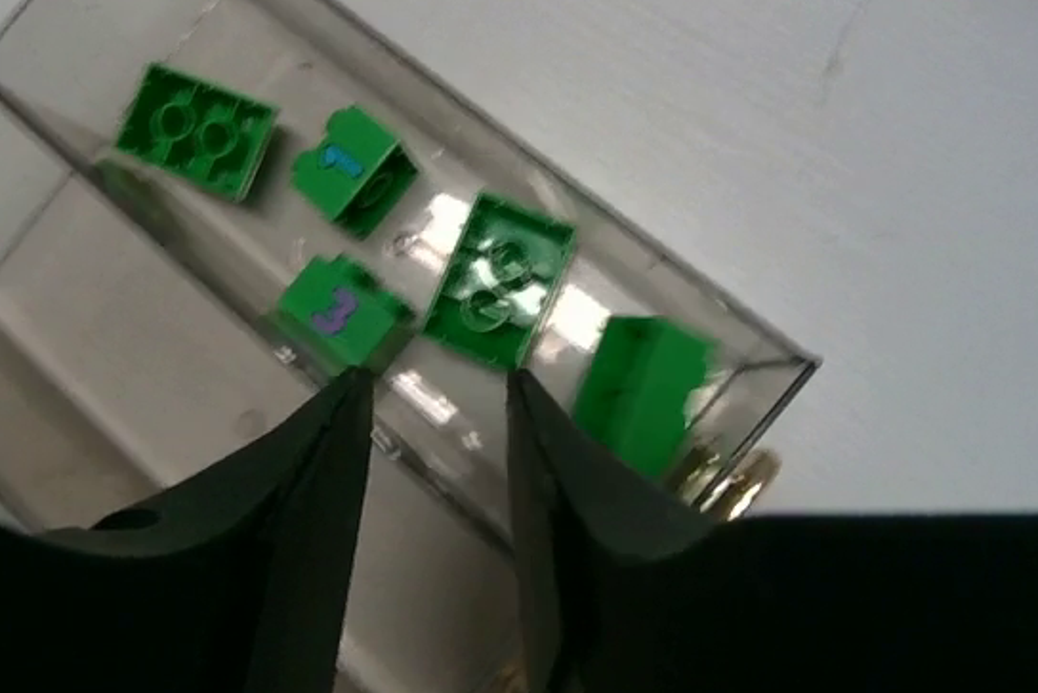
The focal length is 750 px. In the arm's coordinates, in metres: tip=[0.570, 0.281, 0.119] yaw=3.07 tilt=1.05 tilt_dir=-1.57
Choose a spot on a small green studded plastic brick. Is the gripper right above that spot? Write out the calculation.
Small green studded plastic brick: pixel (191, 128)
Spot straight below the gripper: (486, 400)
Gap right in the picture: about -0.092 m
Gap up in the picture: about 0.085 m
Picture right, in the arm's axes = (cos(yaw), sin(yaw)) = (cos(3.07), sin(3.07)) = (-0.997, 0.072)
Picture up, in the arm's axes = (-sin(yaw), cos(yaw)) = (-0.072, -0.997)
Move = gap right * picture right + gap up * picture up = -0.092 * (-0.997, 0.072) + 0.085 * (-0.072, -0.997) = (0.086, -0.091) m
New position = tip + move = (0.570, 0.281) + (0.086, -0.091) = (0.656, 0.190) m
Distance to move = sqrt(0.086^2 + (-0.091)^2) = 0.125 m
Lined up (within 0.02 m)? 0.125 >= 0.02, so no
